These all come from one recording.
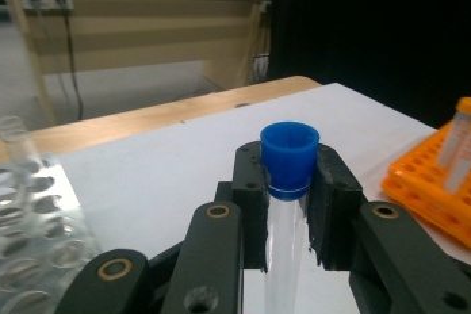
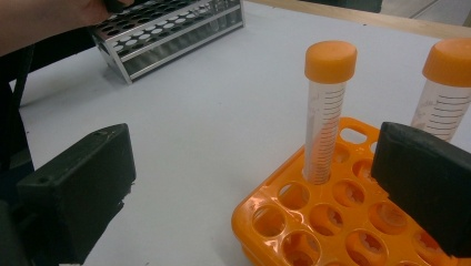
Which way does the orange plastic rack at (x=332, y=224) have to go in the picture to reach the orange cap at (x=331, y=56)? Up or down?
up
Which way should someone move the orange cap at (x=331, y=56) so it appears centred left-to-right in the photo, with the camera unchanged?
left
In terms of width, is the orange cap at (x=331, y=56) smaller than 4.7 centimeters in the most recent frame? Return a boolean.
true
